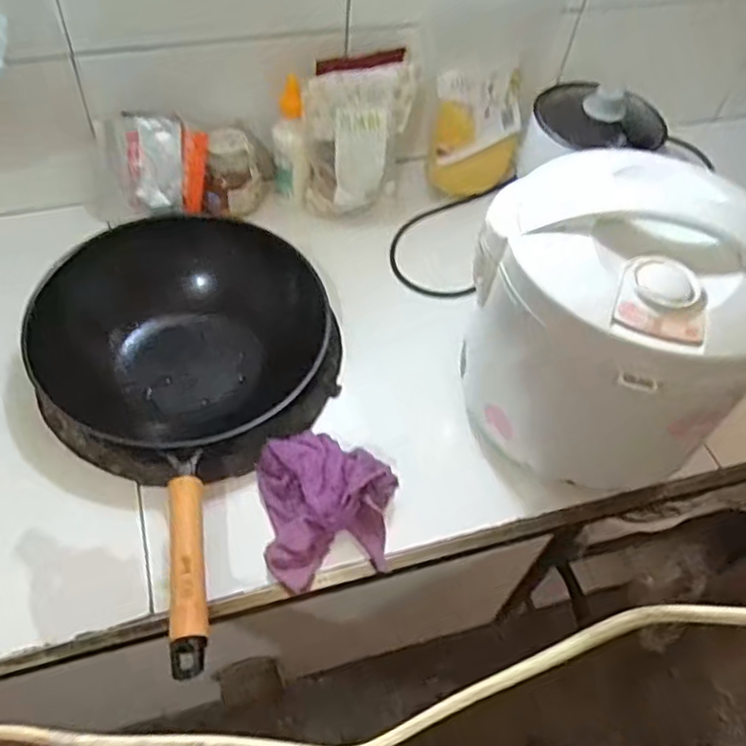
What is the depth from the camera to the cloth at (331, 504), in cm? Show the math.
Edges: (304, 431), (304, 593)
Real span across the line of sight ~ 15.7 cm
Span in pixels = 593 - 431 = 162 px
Focal length ~ 670 px
Depth = focal length * real span / span in pixels = 670 * 15.7 / 162 = 64.9 cm
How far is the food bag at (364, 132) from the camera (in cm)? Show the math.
Edges: (360, 54), (353, 213)
Real span across the line of sight ~ 21.0 cm
Span in pixels = sqrt((360 - 353)**2 + (213 - 54)**2) = 159 px
Depth = focal length * real span / span in pixels = 670 * 21.0 / 159 = 88.5 cm
